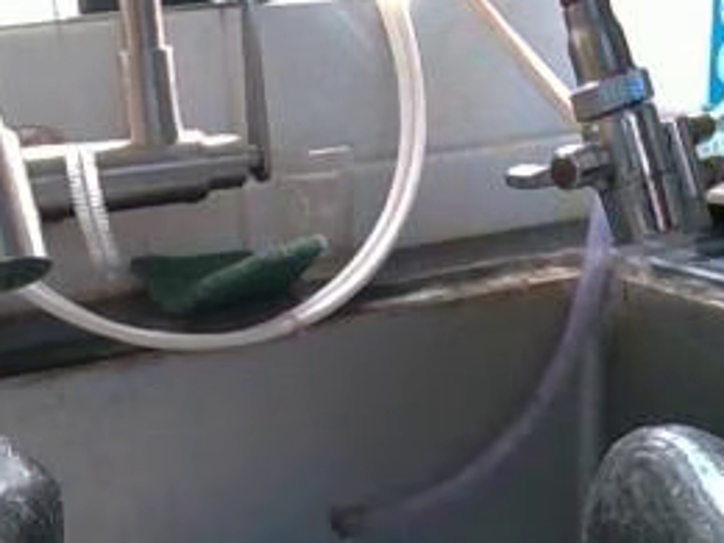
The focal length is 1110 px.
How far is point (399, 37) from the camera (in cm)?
52.0
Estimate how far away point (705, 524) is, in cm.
8.2
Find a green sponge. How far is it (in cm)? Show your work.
Position in the image: (190, 282)
Endpoints: (145, 289), (308, 269)
Span in the image = √((308 - 145)² + (289 - 269)²) = 164 px
Physical span ≈ 7.3 cm
Distance from the camera = focal length × physical span / span in the image = 1110 × 7.3 / 164 = 49.4 cm
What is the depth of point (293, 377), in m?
0.492
